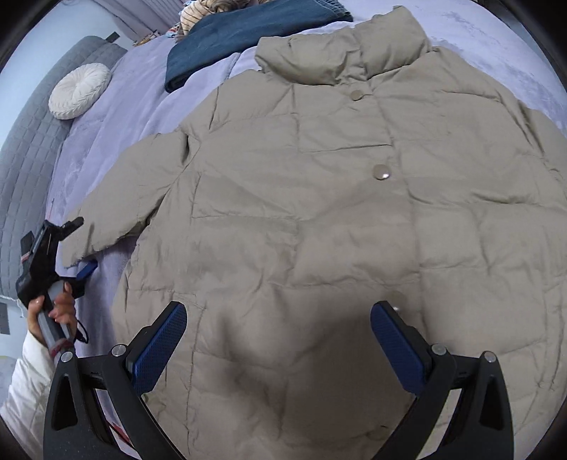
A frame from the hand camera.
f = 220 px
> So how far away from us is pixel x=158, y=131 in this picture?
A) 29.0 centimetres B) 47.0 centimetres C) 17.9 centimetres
A)
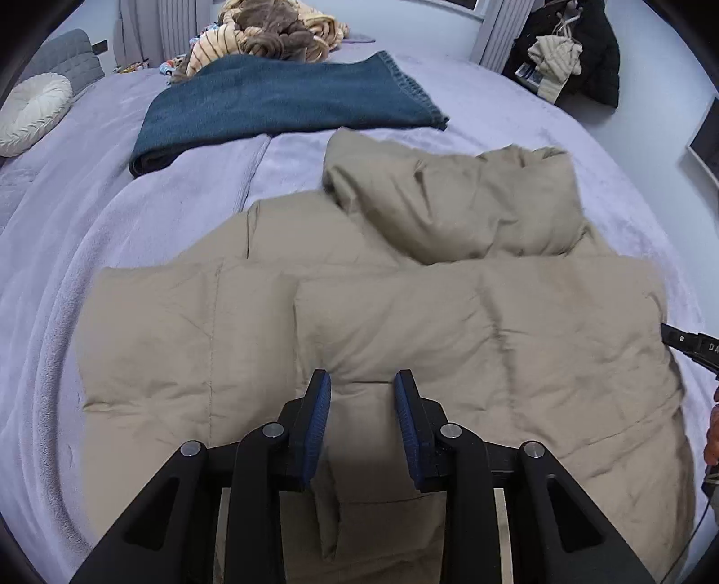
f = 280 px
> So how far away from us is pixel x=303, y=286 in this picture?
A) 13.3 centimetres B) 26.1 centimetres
A)
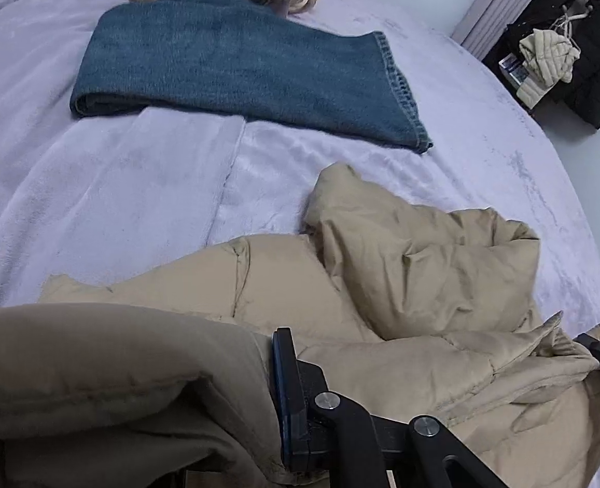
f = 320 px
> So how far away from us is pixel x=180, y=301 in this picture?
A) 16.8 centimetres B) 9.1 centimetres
A)
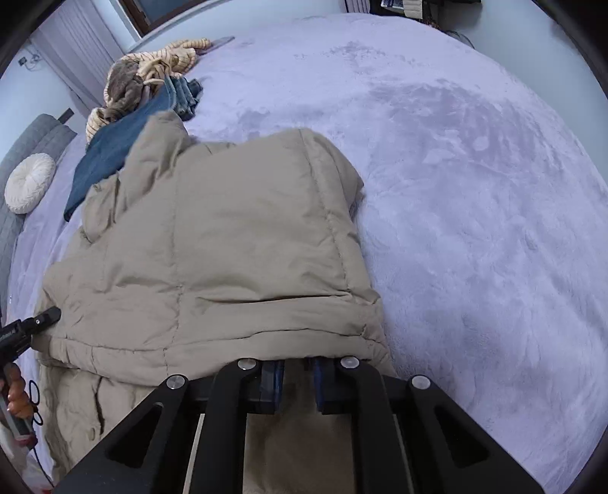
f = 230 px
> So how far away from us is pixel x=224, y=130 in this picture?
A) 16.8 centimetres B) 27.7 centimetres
B)
